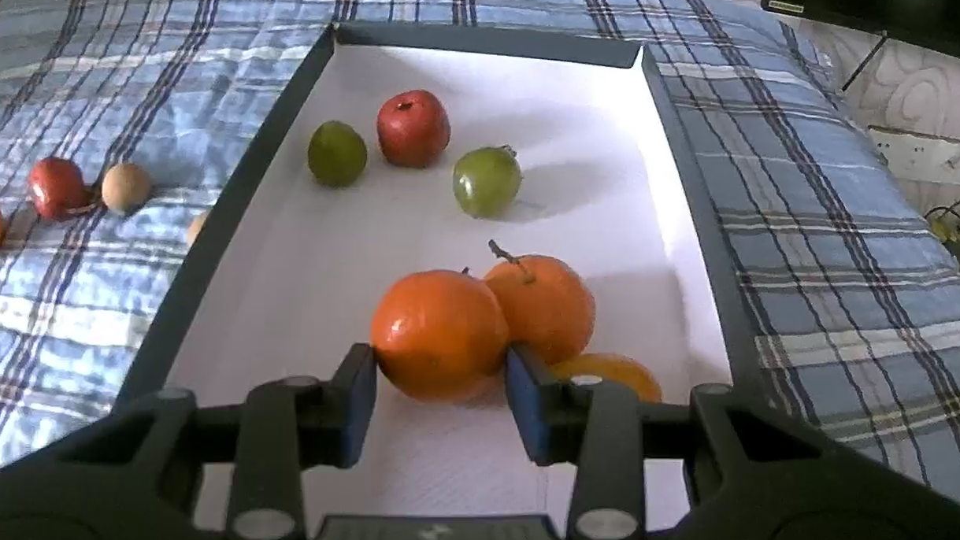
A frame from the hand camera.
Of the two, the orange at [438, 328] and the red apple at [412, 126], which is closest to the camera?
the orange
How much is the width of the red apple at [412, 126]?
3.3 cm
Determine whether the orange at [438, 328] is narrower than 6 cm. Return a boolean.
true
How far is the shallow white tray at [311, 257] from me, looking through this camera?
23.1 cm
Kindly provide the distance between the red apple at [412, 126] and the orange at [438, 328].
13.5 cm
